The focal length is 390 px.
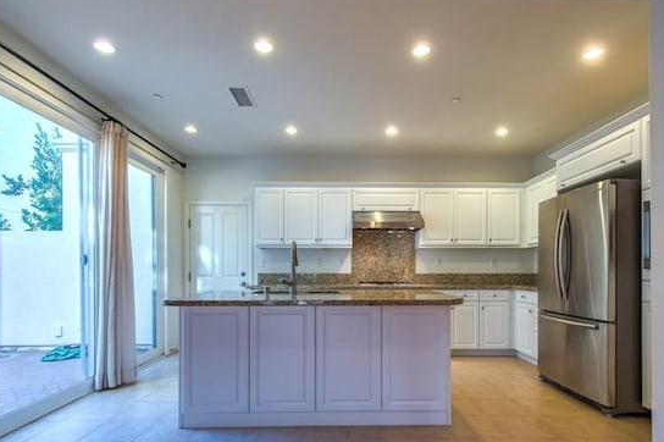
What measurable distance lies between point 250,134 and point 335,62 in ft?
6.95

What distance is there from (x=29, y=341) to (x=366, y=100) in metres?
3.55

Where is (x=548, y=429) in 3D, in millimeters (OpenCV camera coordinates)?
(1603, 1540, 2823)

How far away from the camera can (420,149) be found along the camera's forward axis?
5531 millimetres

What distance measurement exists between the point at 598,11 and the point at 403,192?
3.25m

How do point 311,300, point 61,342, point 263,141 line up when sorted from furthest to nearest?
point 263,141
point 61,342
point 311,300

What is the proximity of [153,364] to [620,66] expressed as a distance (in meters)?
5.62

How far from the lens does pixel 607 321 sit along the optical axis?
10.3 ft

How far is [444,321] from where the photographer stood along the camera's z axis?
292 cm

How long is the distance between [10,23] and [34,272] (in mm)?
1827

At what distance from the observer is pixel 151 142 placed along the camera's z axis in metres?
4.95

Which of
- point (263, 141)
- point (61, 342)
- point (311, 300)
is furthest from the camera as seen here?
point (263, 141)

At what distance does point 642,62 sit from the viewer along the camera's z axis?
3.11 metres

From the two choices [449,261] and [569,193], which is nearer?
[569,193]

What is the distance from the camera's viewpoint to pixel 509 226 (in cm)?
550

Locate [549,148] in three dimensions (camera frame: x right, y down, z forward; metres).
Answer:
(3.01, -1.00, 5.40)

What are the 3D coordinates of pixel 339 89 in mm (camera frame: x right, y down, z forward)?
(74, -1196, 3618)

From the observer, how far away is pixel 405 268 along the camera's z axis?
18.9ft

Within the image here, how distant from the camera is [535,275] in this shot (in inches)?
224

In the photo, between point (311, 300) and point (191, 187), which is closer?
point (311, 300)

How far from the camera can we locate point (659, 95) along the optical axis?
1966mm

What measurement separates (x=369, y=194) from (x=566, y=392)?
3.23 m
